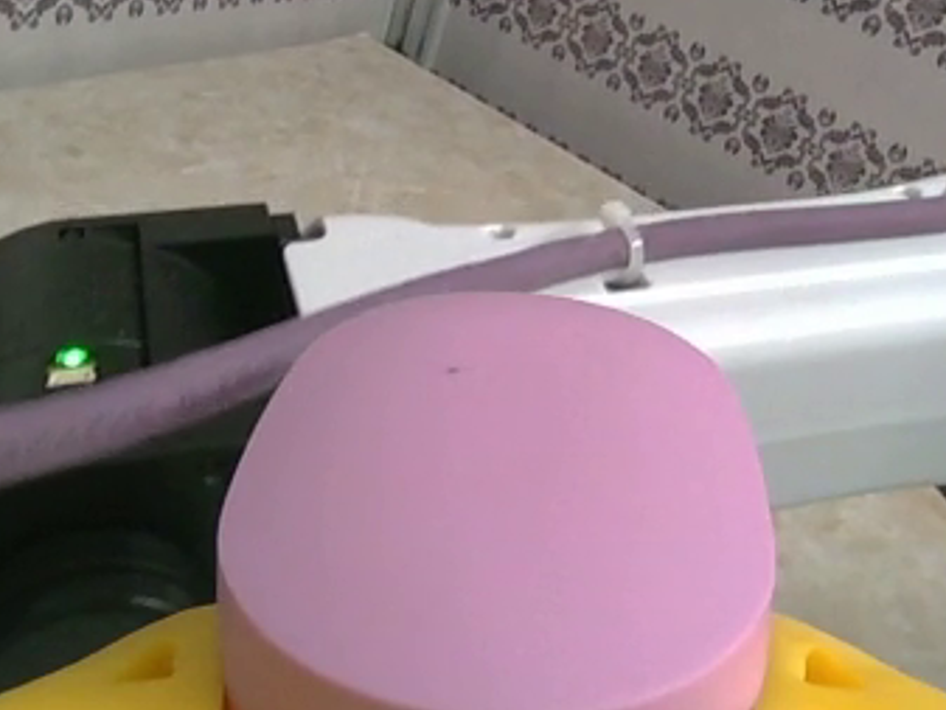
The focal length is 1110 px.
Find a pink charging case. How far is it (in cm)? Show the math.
Pixel: (495, 526)
Opposite edges: (220, 620), (767, 620)
Size in pixels = 767 − 220 = 547 px
True size ≈ 3.4 cm
Distance = focal length × true size / size in pixels = 1110 × 3.4 / 547 = 6.9 cm
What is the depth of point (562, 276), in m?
0.195
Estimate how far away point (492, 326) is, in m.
0.095
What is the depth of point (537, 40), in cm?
98.5
